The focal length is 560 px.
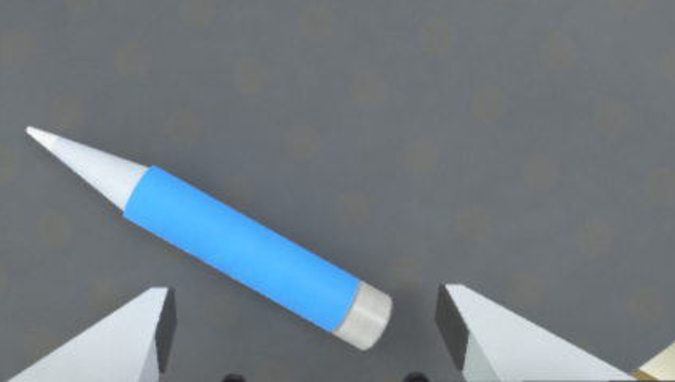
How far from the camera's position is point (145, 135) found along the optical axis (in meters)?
0.164

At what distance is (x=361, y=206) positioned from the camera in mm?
171

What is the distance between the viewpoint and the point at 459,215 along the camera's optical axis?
0.173 metres

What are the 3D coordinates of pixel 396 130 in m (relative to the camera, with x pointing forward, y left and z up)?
(0.171, -0.017, 0.018)

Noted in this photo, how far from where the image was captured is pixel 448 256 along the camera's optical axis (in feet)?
0.569

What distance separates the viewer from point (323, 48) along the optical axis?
168mm

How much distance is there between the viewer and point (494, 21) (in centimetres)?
17.3

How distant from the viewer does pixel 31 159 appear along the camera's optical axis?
0.527 feet

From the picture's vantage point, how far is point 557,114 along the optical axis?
0.175 m

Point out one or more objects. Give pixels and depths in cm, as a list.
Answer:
- marker [231, 243]: 15.0 cm

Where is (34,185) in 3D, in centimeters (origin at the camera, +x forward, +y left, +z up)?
(16.1, 9.3, 0.2)
